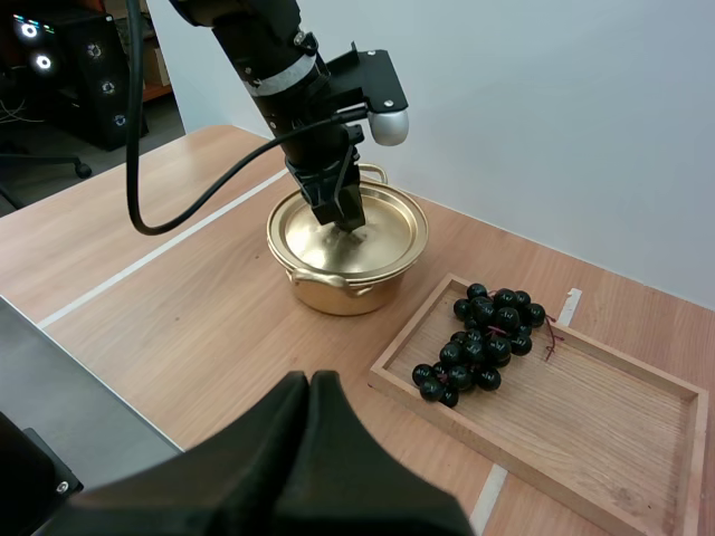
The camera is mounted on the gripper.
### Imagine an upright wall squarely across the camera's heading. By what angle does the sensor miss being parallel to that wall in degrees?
43

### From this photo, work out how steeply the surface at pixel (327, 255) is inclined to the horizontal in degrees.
10

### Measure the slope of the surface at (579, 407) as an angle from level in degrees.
1

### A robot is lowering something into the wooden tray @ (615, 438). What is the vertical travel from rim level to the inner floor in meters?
0.016

